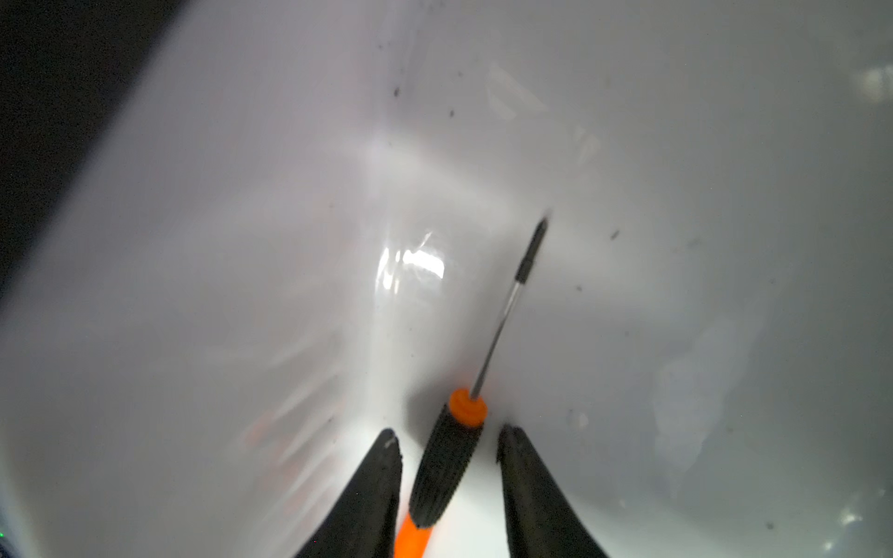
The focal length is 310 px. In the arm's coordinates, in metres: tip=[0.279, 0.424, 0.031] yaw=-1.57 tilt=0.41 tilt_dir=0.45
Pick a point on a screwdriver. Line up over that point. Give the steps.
Screwdriver: pixel (447, 476)
Going straight down, the gripper lands at: (449, 450)
Error right in the picture ≈ -0.001 m
Error up in the picture ≈ -0.007 m
Picture right, in the arm's axes = (cos(yaw), sin(yaw)) = (cos(-1.57), sin(-1.57)) = (0.001, -1.000)
Picture up, in the arm's axes = (-sin(yaw), cos(yaw)) = (1.000, 0.001)
Move = error right × picture right + error up × picture up = -0.001 × (0.001, -1.000) + (-0.007) × (1.000, 0.001) = (-0.007, 0.001) m
New position = tip + move = (0.279, 0.424) + (-0.007, 0.001) = (0.272, 0.425) m
Length of the move = √((-0.007)² + 0.001²) = 0.007 m
Lined up before moving (within 0.02 m)? 0.007 < 0.02, so yes
